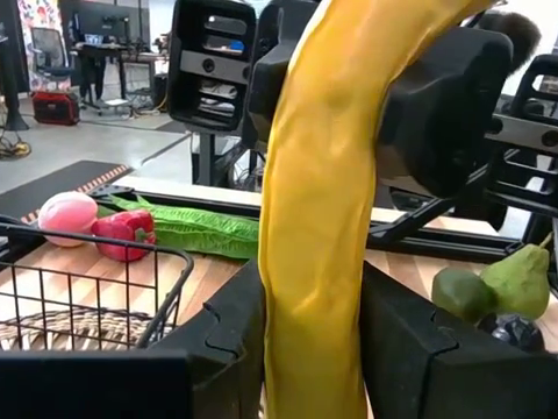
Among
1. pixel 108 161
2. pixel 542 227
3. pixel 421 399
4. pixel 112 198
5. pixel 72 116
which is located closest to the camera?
pixel 421 399

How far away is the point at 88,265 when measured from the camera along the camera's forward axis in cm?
49.4

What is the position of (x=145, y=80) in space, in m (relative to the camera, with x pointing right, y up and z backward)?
(-1.898, 1.832, -5.368)

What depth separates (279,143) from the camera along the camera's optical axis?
85mm

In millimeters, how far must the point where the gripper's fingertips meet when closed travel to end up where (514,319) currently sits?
324

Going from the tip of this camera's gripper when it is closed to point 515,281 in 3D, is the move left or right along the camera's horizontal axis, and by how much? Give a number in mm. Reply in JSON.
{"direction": "right", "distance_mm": 262}

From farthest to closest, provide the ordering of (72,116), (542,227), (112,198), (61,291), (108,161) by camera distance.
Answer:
1. (72,116)
2. (108,161)
3. (112,198)
4. (542,227)
5. (61,291)

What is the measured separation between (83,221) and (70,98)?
4.841m

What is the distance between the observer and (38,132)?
4190 millimetres

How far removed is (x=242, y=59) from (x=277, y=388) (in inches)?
5.58

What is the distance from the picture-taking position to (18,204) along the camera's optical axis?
8.376ft

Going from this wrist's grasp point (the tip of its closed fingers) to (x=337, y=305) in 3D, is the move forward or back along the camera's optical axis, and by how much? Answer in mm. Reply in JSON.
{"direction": "back", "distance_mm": 24}

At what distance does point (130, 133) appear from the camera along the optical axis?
4478 millimetres

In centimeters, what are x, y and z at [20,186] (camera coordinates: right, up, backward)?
(-195.5, 17.2, -282.9)

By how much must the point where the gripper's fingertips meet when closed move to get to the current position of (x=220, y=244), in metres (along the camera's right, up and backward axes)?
(-0.092, -0.029, -0.412)

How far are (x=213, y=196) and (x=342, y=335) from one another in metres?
0.659

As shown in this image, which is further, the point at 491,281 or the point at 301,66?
the point at 491,281

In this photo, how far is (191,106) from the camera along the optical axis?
0.183 m

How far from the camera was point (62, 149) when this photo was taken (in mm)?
3709

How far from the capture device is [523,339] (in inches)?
13.04

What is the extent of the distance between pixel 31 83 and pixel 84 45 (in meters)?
0.781

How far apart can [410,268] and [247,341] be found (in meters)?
0.531

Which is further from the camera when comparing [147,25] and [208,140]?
[147,25]

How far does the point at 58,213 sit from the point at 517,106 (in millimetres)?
539

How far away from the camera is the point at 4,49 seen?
12.936 ft

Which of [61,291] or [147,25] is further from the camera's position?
[147,25]

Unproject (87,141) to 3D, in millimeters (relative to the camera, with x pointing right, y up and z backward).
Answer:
(-2051, 730, -4030)
